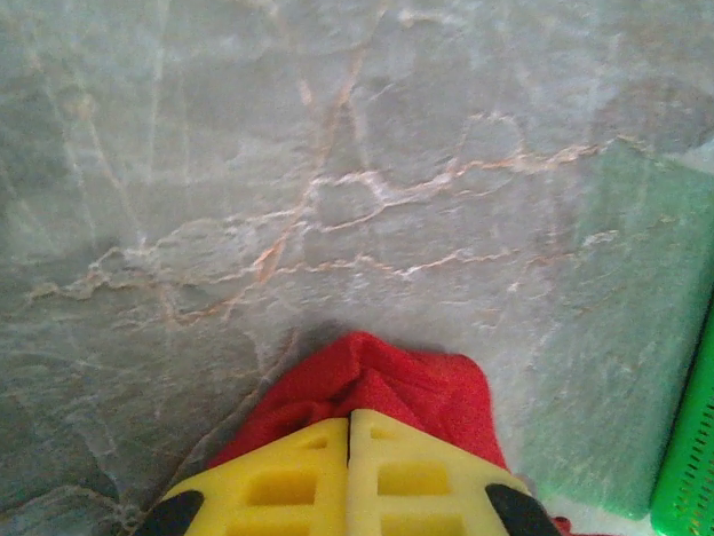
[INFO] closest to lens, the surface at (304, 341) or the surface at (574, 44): The surface at (304, 341)
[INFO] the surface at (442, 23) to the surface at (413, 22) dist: 1.0cm
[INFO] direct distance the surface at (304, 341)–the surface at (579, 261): 13.3cm
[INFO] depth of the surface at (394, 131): 10.1cm
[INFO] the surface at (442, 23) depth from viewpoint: 10.3cm
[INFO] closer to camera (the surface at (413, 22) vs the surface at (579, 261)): The surface at (413, 22)
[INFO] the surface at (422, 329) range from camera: 12.4cm
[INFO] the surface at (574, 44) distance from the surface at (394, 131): 8.5cm
